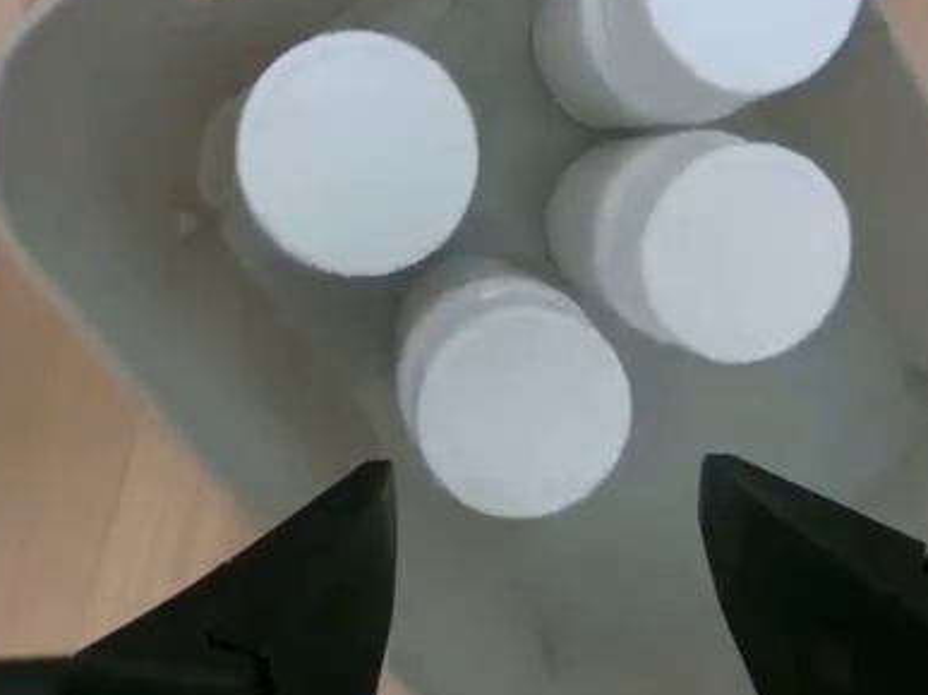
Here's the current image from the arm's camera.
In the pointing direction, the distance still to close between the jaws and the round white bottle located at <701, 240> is 34 mm.
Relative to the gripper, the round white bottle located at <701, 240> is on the right.
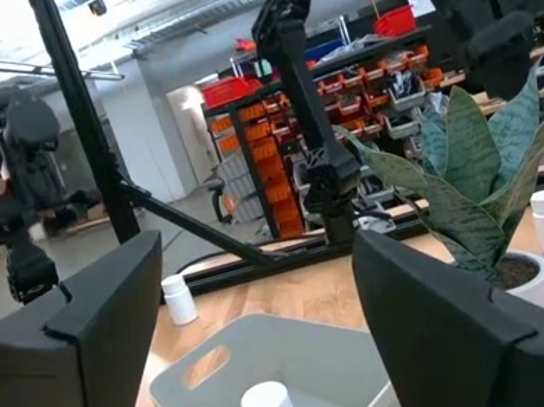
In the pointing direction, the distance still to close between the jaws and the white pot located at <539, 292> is 202 mm.
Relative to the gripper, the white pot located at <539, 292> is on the right.
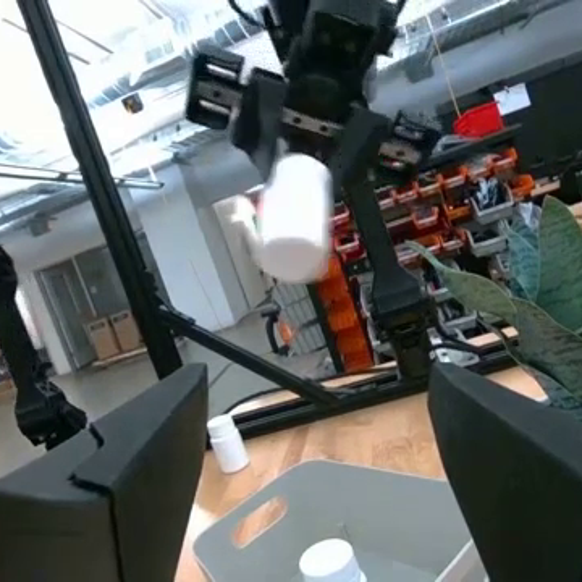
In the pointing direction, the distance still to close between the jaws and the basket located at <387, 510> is 224 mm.
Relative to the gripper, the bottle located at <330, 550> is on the right.
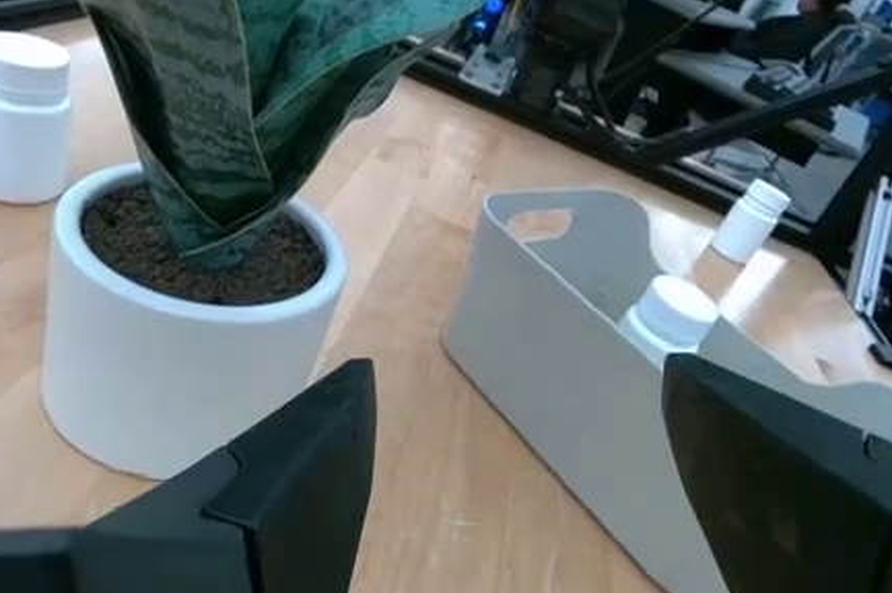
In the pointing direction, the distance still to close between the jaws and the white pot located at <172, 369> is 84 mm.
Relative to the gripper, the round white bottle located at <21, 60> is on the left.
